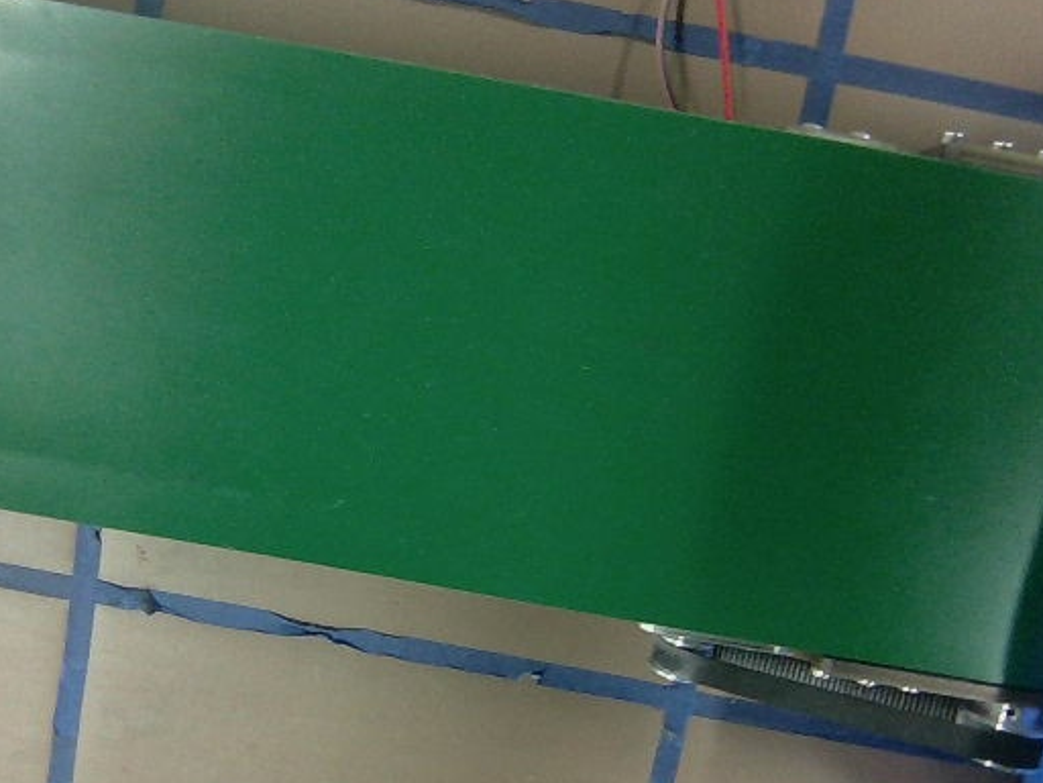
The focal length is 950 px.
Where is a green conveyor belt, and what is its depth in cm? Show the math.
Location: (151, 276)
Endpoints: (389, 574), (478, 80)
Size in the image = sqrt((478 - 389)**2 + (574 - 80)**2) = 502 px
Physical size ~ 14.6 cm
Distance = focal length * physical size / size in the image = 950 * 14.6 / 502 = 27.6 cm
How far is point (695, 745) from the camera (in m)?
0.38
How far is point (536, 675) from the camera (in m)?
0.37
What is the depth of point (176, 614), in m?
0.37
